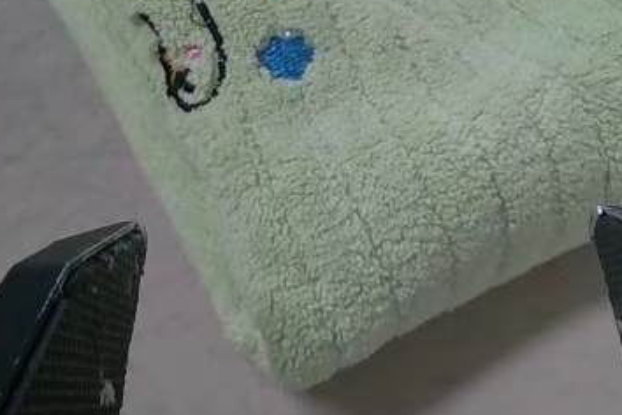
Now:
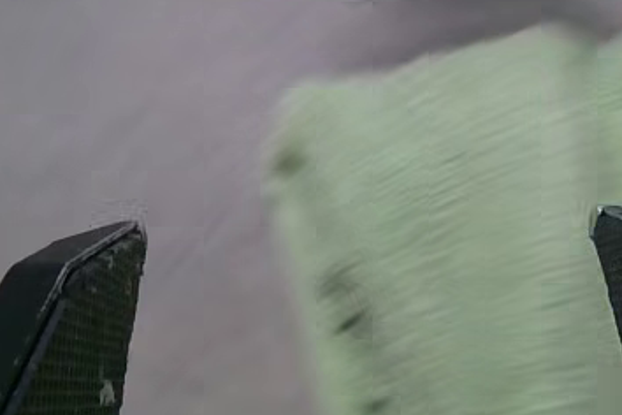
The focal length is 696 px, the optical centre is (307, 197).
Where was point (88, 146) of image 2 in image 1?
out of view
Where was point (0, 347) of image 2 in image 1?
on the gripper
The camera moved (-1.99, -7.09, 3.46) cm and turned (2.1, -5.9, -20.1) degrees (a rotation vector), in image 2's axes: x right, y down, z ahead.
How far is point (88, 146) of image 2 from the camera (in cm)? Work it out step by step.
In image 1: out of view, so can't triangulate
Estimated depth ≈ 17.8 cm
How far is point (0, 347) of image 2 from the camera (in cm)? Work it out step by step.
In image 1: it moves with the camera, so can't triangulate
Estimated depth ≈ 6.6 cm
